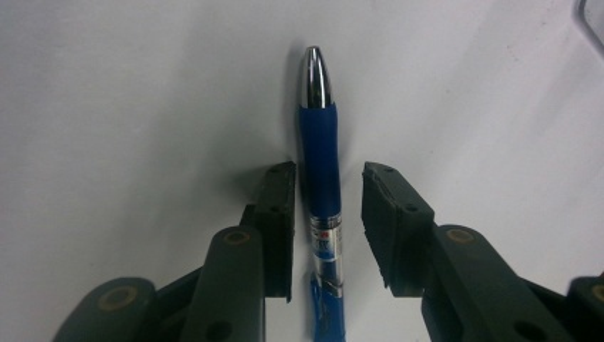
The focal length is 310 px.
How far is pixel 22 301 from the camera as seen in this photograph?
9.7 cm

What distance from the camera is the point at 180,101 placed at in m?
0.090

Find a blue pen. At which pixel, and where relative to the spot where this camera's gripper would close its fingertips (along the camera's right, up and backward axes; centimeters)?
(318,158), offset (-0.3, 1.0, 0.9)

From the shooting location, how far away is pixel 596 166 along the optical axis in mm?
183

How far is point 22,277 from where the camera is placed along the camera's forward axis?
0.094m

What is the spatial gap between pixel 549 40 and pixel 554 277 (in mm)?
189

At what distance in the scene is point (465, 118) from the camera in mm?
132

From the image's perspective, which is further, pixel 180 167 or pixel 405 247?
pixel 180 167

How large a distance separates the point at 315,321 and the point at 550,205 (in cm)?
15.8

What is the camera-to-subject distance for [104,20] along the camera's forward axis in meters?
0.076

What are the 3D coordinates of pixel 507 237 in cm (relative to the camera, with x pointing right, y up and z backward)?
(12.4, -4.0, -18.4)

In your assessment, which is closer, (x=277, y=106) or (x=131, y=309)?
(x=131, y=309)

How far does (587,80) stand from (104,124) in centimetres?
20.4

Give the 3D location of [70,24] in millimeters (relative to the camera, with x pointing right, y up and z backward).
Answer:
(-56, 35, -74)

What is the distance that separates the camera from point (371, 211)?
9.1 cm

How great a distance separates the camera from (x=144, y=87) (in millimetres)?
85

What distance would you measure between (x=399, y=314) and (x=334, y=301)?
0.252 feet

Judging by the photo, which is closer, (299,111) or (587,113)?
(299,111)
